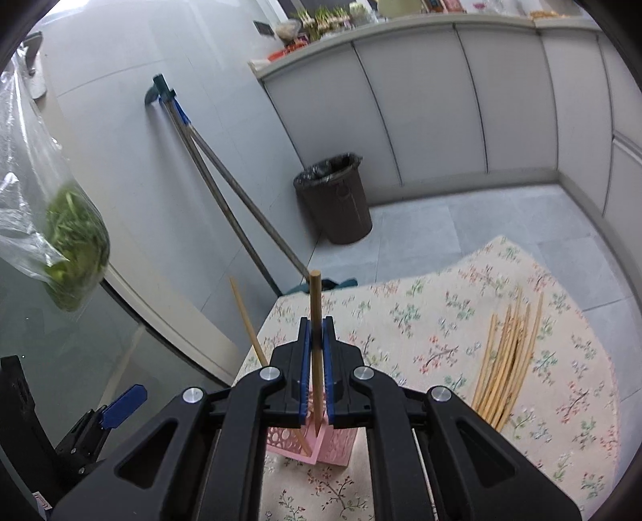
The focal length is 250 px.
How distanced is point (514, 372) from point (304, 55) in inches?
42.03

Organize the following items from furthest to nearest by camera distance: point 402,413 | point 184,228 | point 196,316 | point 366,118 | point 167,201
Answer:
point 366,118
point 184,228
point 167,201
point 196,316
point 402,413

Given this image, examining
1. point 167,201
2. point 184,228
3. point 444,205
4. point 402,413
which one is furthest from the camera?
point 444,205

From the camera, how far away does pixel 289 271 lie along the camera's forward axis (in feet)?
2.86

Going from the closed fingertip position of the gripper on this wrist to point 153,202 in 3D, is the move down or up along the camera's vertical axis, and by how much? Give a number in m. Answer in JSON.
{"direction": "up", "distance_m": 0.166}

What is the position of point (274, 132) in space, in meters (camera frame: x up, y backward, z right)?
(0.523, -0.869, -0.165)

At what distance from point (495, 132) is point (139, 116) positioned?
3.839ft

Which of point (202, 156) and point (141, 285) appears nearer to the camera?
point (141, 285)

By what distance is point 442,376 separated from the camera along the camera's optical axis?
0.834 feet

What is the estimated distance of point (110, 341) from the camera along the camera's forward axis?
240 millimetres

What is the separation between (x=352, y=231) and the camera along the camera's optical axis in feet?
3.14

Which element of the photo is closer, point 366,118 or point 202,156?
point 202,156

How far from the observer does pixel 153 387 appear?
284 millimetres

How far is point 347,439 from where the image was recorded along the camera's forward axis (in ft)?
0.74

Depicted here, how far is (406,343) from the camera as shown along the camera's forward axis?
30.8cm

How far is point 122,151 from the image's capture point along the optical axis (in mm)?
343

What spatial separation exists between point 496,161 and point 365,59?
2.193 ft

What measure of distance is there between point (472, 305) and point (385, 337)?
13.5 cm

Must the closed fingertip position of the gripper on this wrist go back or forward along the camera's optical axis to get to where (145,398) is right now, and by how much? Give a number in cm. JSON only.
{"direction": "forward", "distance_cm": 3.8}

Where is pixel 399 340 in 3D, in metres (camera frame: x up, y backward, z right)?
(-0.104, -0.315, 0.113)

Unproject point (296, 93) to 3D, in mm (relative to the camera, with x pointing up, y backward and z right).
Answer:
(685, -813, -78)

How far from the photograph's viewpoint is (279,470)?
9.33 inches

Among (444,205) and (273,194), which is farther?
(444,205)

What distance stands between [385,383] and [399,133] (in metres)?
0.99

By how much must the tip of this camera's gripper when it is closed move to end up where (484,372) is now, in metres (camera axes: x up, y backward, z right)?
(-0.095, -0.099, 0.205)

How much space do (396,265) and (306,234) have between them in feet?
1.29

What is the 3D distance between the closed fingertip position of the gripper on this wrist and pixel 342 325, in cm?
25.5
